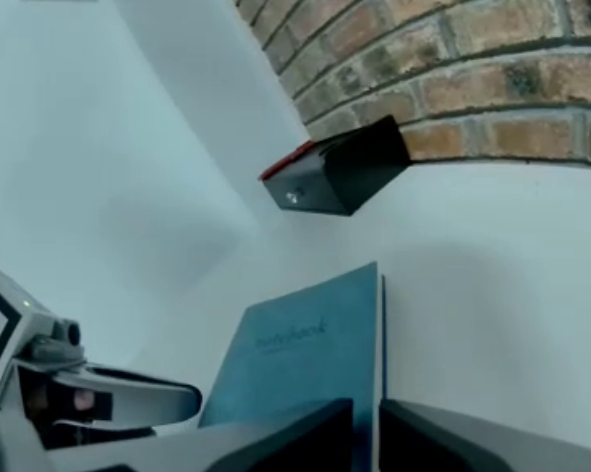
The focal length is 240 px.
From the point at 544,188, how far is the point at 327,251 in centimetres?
22.9

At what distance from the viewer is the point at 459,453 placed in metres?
0.041

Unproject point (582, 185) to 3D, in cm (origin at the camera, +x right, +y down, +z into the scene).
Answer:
(24.0, -6.2, 12.4)

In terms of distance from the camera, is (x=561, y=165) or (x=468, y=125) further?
(x=468, y=125)

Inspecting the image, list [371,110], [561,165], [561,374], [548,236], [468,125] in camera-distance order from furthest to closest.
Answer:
[371,110], [468,125], [561,165], [548,236], [561,374]

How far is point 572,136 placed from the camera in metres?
0.138

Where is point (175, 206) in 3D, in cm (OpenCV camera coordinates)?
(-23.4, -6.2, 48.8)

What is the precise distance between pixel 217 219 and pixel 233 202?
0.149ft

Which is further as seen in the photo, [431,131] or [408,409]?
[431,131]

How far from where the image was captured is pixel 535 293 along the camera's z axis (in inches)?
3.67

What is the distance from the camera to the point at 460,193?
0.714ft

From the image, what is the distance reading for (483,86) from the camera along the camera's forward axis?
7.78 inches

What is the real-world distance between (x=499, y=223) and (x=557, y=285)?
0.254 feet

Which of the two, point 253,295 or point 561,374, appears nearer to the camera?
point 561,374

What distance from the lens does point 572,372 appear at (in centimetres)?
5.2

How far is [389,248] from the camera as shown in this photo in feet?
0.693

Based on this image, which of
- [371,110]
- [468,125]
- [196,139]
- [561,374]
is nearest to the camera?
[561,374]

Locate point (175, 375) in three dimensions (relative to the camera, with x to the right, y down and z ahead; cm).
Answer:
(-15.1, 15.6, 26.2)

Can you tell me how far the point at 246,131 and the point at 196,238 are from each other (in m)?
0.232

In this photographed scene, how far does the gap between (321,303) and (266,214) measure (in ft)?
1.261

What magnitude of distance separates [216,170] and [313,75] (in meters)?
0.248

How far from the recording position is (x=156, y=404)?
0.468 ft

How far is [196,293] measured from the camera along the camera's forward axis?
434mm
